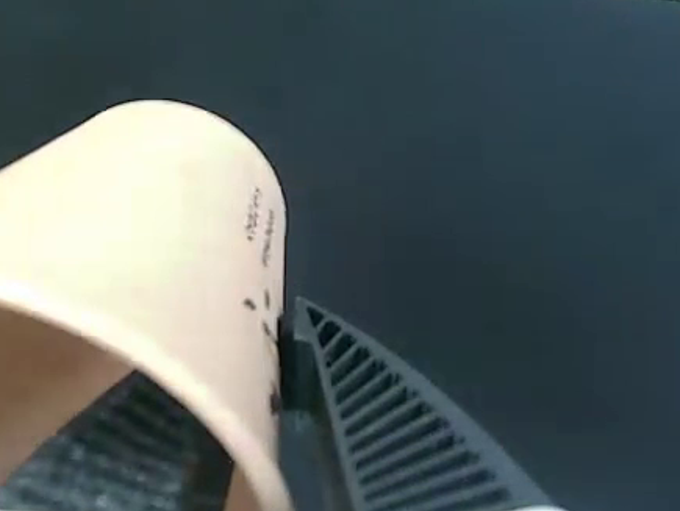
**Question:** Which is farther from the spot the photo was taken from, point (368, 224) or point (450, 419)? Answer in a sentence.
**Answer:** Point (368, 224) sits farther back.

**Question:** depth of point (499, 319)
Tell me briefly.
**Answer:** Approximately 38.0 cm.

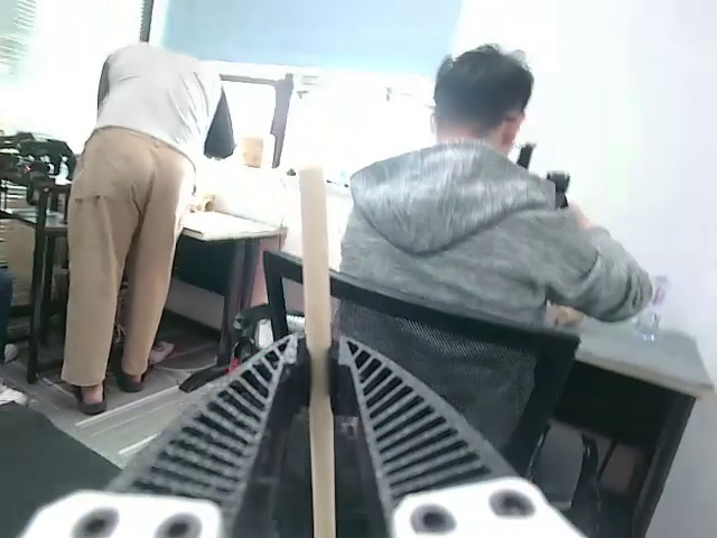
**Question:** Which is farther from the spot the photo was taken from, point (111, 418) or point (281, 92)? Answer in a sentence.
**Answer:** Point (281, 92) sits farther back.

**Question:** depth of point (254, 244)
Tell me briefly.
**Answer:** Approximately 234.6 cm.

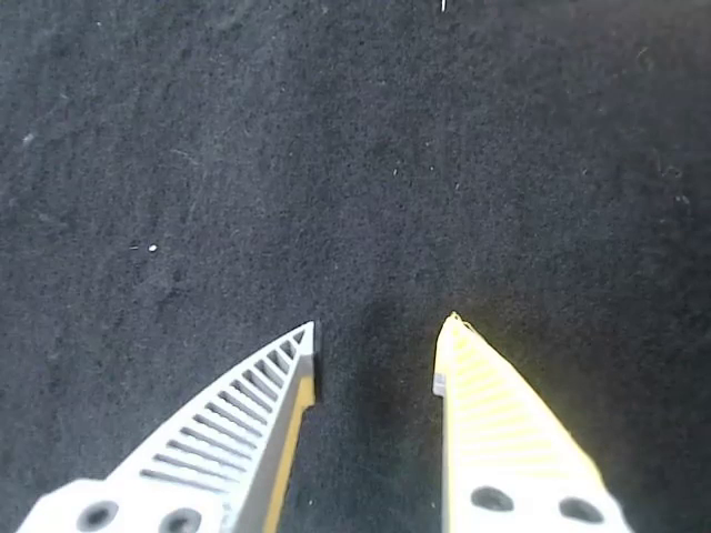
**Question:** Which is farther from the spot the photo was taken from, point (41, 94) or point (660, 512)? Answer in a sentence.
**Answer:** Point (41, 94) sits farther back.

**Question:** depth of point (189, 395)
Tell me briefly.
**Answer:** Approximately 15.1 cm.

